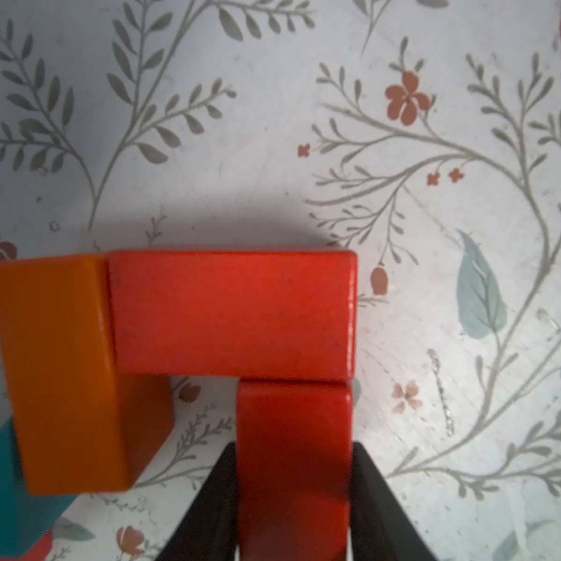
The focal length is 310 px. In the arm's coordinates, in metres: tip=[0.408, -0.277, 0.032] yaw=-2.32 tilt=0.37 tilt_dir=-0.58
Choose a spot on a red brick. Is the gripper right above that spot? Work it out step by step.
Red brick: at (232, 310)
Going straight down, the gripper lands at: (292, 457)
Error right in the picture ~ -0.013 m
Error up in the picture ~ 0.045 m
Picture right, in the arm's axes = (cos(yaw), sin(yaw)) = (cos(-2.32), sin(-2.32)) = (-0.681, -0.732)
Picture up, in the arm's axes = (-sin(yaw), cos(yaw)) = (0.732, -0.681)
Move = error right * picture right + error up * picture up = -0.013 * (-0.681, -0.732) + 0.045 * (0.732, -0.681) = (0.042, -0.021) m
New position = tip + move = (0.408, -0.277) + (0.042, -0.021) = (0.450, -0.298) m
Distance to move = sqrt(0.042**2 + (-0.021)**2) = 0.047 m
Lined up (within 0.02 m)? 0.047 >= 0.02, so no
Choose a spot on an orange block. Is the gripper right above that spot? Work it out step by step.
Orange block: at (57, 364)
Going straight down, the gripper lands at: (292, 457)
Error right in the picture ~ -0.058 m
Error up in the picture ~ 0.032 m
Picture right, in the arm's axes = (cos(yaw), sin(yaw)) = (cos(-2.32), sin(-2.32)) = (-0.681, -0.732)
Picture up, in the arm's axes = (-sin(yaw), cos(yaw)) = (0.732, -0.681)
Move = error right * picture right + error up * picture up = -0.058 * (-0.681, -0.732) + 0.032 * (0.732, -0.681) = (0.063, 0.021) m
New position = tip + move = (0.408, -0.277) + (0.063, 0.021) = (0.471, -0.256) m
Distance to move = sqrt(0.063**2 + 0.021**2) = 0.066 m
Lined up (within 0.02 m)? 0.066 >= 0.02, so no
